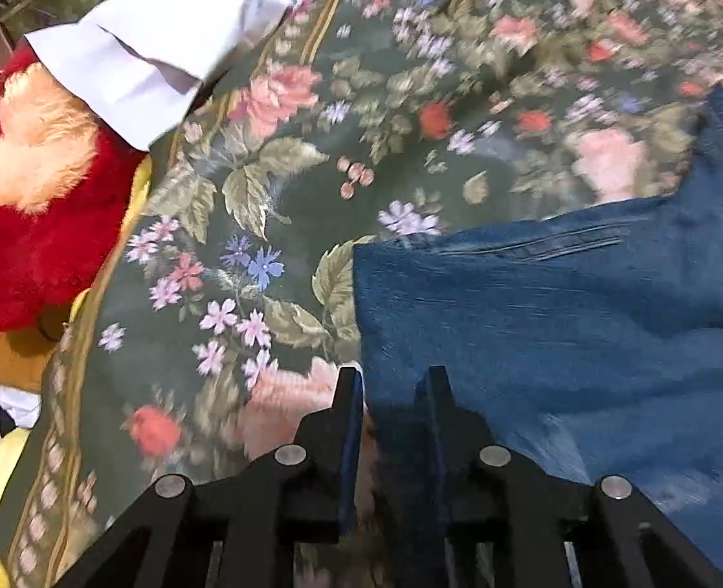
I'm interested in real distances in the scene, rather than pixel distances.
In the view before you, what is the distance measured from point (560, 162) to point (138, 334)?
21.5 cm

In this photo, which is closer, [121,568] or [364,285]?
[121,568]

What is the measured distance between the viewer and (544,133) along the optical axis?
0.620 ft

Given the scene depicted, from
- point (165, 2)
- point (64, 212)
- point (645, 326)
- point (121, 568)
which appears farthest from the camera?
point (165, 2)

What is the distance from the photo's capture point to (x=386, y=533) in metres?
0.123

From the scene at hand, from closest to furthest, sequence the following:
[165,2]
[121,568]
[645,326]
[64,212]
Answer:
[121,568] < [645,326] < [64,212] < [165,2]

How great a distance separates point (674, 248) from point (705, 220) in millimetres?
29

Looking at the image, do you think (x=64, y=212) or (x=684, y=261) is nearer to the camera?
(x=684, y=261)

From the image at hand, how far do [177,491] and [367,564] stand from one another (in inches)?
3.27

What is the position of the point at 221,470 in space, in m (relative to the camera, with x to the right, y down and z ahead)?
(-0.048, 0.059, 0.119)

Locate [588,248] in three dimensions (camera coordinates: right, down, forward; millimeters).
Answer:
(101, -20, 156)

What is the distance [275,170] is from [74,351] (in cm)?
12.0

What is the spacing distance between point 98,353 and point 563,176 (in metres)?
0.233

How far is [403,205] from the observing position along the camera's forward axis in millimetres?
183

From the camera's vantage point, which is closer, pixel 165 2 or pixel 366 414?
pixel 366 414

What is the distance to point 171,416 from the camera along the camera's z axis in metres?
0.125

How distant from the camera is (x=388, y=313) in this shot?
156 millimetres

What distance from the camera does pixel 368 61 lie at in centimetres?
19.5

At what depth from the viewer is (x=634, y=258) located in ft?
0.479

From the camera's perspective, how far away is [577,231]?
0.164 m

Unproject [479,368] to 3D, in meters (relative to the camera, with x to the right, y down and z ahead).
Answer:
(0.043, 0.028, 0.140)

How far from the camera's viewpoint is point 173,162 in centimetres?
19.4

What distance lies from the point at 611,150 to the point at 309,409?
0.197 metres
